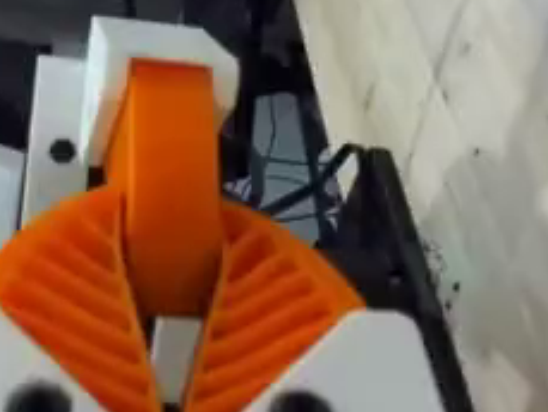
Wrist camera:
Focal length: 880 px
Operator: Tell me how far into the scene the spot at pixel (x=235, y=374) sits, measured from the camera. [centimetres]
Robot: Roughly 15.6 cm
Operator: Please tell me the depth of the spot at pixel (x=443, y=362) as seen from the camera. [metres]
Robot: Roughly 0.410 m
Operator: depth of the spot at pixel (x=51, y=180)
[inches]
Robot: Roughly 10.3 in
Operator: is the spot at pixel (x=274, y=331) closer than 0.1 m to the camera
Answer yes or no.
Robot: No
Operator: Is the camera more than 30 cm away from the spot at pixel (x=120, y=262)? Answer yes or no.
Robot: No
